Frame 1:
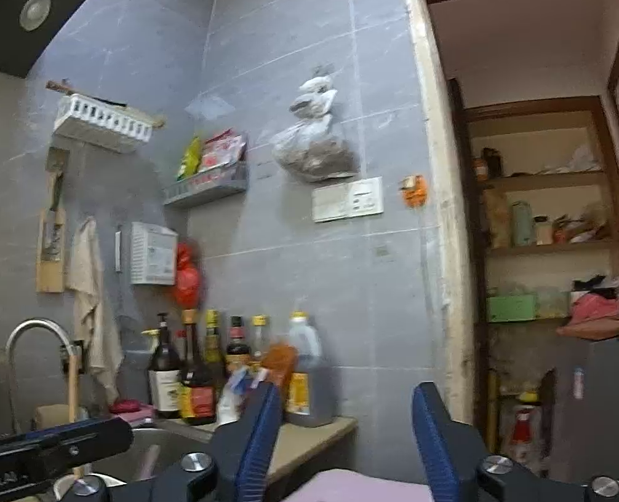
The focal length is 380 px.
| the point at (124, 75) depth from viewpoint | 953 millimetres |
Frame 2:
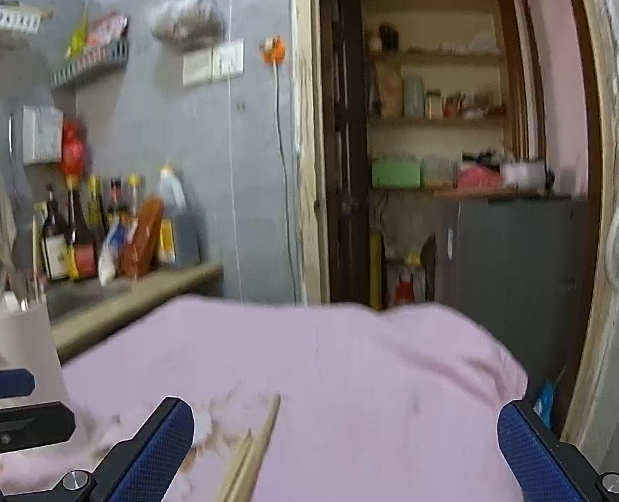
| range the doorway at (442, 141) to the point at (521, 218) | 1050 millimetres |
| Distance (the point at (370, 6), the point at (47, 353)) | 2311 millimetres |
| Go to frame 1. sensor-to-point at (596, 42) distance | 1357 millimetres |
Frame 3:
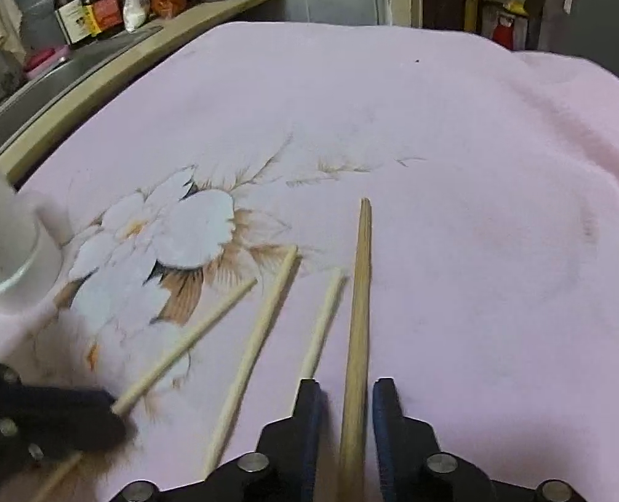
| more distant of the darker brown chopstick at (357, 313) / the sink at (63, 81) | the sink |
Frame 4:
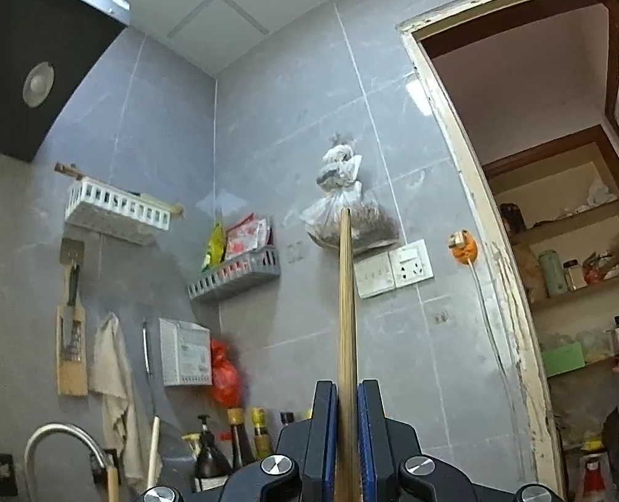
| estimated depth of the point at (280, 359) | 912 millimetres |
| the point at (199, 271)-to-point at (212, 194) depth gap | 174 millimetres |
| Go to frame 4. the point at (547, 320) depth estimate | 1666 millimetres |
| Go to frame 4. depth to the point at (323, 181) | 861 millimetres |
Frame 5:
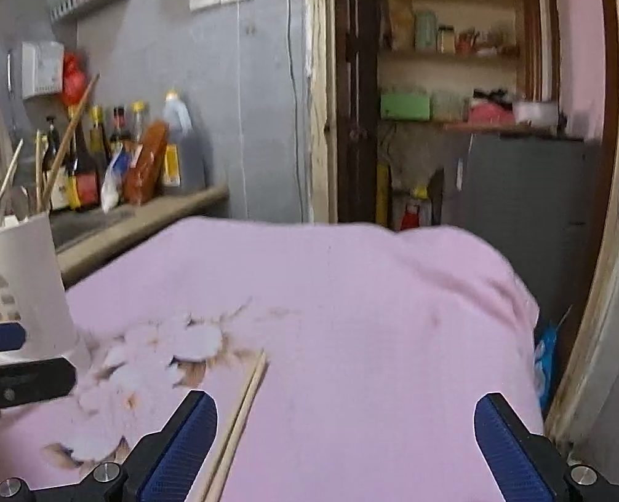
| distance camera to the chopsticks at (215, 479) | 167 millimetres |
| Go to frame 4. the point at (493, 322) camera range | 653 millimetres |
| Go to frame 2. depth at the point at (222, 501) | 200 millimetres |
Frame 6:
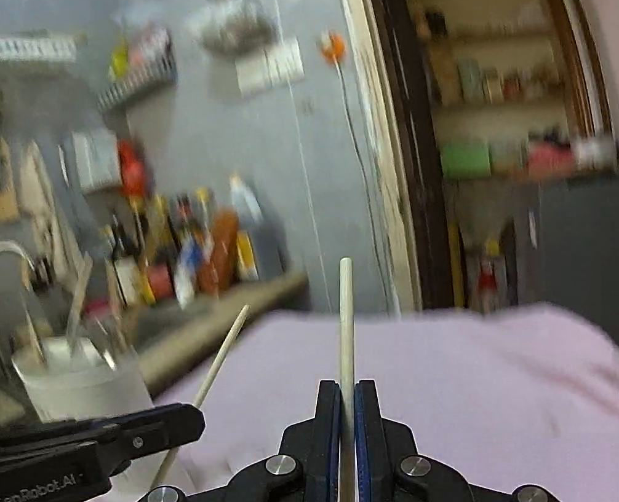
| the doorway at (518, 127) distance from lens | 1719 millimetres |
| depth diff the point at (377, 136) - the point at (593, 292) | -149 millimetres |
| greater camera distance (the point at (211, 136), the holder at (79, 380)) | the point at (211, 136) |
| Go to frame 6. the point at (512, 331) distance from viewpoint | 375 millimetres |
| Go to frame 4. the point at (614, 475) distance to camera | 971 millimetres |
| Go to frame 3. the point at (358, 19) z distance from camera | 619 millimetres |
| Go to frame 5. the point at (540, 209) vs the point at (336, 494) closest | the point at (336, 494) |
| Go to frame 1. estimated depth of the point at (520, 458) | 1292 millimetres |
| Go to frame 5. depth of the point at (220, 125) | 860 millimetres |
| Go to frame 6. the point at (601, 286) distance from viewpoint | 909 millimetres |
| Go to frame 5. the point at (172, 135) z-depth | 803 millimetres |
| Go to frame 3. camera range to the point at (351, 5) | 599 millimetres |
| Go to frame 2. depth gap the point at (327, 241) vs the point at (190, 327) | 416 millimetres |
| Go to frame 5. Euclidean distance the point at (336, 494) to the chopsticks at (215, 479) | 64 millimetres |
